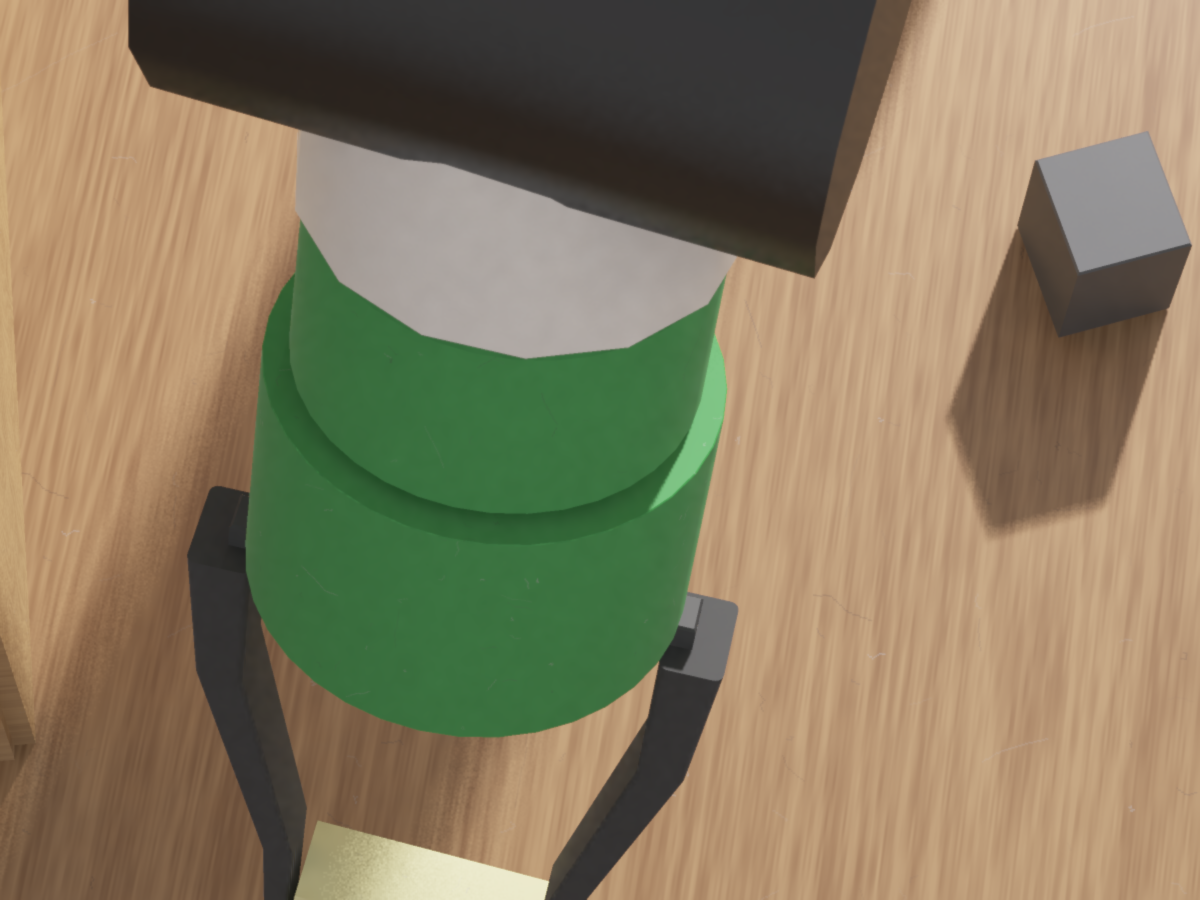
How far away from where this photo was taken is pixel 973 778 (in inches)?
37.71

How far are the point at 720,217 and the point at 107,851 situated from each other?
0.373 m

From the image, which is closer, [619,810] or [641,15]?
[641,15]

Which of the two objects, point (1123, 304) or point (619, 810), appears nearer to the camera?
point (619, 810)

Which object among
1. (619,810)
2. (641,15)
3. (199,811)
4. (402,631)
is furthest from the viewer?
(199,811)

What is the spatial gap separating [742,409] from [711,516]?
0.093ft

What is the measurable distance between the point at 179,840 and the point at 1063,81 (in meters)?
0.287

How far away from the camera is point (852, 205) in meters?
1.012

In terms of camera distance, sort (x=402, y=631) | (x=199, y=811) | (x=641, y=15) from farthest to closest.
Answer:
(x=199, y=811), (x=402, y=631), (x=641, y=15)

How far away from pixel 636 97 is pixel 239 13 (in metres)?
0.061

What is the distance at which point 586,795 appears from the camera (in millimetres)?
954

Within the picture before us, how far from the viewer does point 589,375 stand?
679 millimetres

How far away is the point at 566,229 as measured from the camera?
64.9 cm

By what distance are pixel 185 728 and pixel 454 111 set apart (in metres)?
0.365

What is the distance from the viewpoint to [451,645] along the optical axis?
0.722 m

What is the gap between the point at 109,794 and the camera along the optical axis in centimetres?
95.1

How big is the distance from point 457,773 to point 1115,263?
0.633 ft

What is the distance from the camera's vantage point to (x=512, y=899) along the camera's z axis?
84.7cm

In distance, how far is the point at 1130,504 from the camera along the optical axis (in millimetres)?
984

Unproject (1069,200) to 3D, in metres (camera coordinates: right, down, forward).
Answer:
(0.110, -0.058, 0.973)

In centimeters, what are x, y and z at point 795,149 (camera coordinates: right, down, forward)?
(2.8, -4.4, 60.3)

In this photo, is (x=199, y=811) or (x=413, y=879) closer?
(x=413, y=879)

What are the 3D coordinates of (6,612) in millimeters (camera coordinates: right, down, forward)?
(-129, 35, 907)
